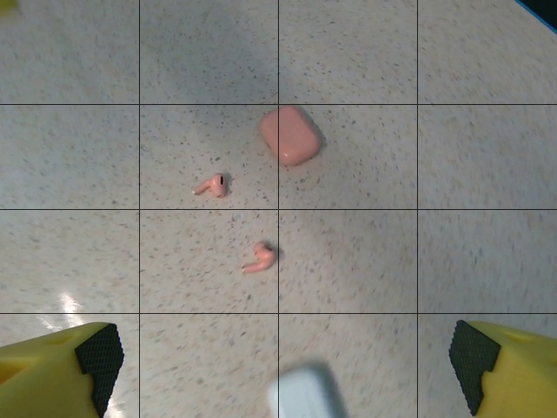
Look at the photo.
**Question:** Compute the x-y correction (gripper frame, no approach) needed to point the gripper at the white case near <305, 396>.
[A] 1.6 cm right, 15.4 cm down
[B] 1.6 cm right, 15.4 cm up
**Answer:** [A] 1.6 cm right, 15.4 cm down

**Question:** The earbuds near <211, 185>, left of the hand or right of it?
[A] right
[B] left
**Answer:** [B] left

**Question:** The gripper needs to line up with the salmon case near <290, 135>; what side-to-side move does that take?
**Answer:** 0.7 cm right

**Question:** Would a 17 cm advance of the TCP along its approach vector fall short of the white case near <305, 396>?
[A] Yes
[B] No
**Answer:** [B] No

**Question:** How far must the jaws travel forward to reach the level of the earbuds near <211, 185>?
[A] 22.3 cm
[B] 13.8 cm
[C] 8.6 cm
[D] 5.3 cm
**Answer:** [A] 22.3 cm

